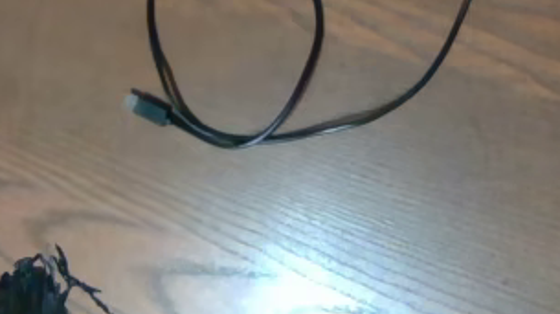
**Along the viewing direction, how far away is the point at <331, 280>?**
~0.444 m

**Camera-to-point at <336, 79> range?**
~0.429 m

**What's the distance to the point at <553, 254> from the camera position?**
~0.391 m

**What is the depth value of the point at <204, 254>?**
~0.476 m

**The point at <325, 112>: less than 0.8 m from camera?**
yes

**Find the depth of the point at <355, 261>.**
~0.437 m

